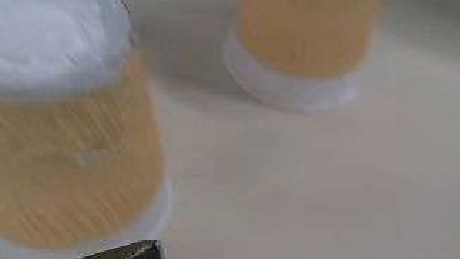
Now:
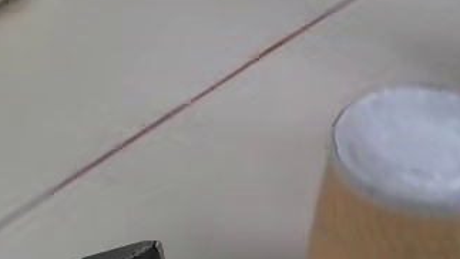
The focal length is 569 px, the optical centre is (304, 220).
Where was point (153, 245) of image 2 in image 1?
on the gripper
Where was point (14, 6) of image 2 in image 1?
out of view
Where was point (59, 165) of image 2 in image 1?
out of view
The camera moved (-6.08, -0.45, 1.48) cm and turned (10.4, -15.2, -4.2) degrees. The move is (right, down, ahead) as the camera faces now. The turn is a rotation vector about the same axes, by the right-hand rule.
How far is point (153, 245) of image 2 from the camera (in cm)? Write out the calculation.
In image 1: it moves with the camera, so can't triangulate
Depth by eye ≈ 10.0 cm
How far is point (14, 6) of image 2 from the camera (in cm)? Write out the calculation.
In image 1: out of view, so can't triangulate
Depth by eye ≈ 38.3 cm
